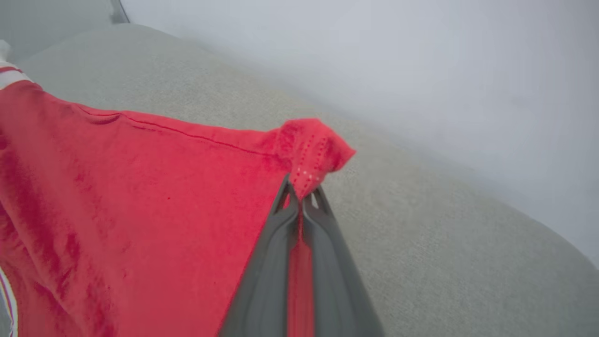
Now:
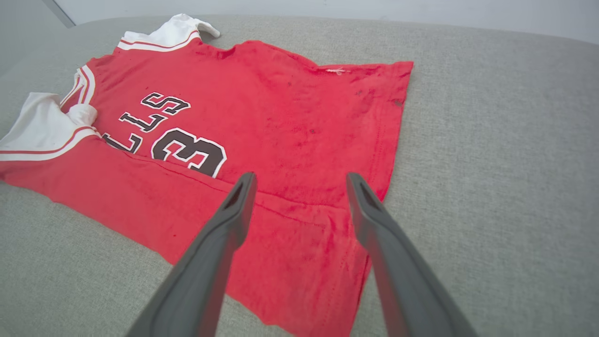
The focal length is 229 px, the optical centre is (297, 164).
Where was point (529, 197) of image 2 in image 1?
out of view
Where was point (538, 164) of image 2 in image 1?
out of view
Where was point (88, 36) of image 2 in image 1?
[127, 49]
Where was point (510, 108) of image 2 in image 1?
[470, 310]
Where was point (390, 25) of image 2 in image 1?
[402, 166]
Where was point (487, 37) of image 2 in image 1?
[479, 214]
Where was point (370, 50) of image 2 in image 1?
[376, 194]
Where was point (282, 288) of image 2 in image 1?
out of view
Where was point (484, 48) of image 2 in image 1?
[472, 228]
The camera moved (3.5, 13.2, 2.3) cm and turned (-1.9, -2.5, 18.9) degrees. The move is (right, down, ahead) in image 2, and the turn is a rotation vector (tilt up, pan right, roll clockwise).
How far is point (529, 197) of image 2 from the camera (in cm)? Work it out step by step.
Same point in image 1: out of view, so can't triangulate
Depth: about 16.4 cm
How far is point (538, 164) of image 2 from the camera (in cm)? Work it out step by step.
Same point in image 1: out of view, so can't triangulate
Depth: about 17.6 cm
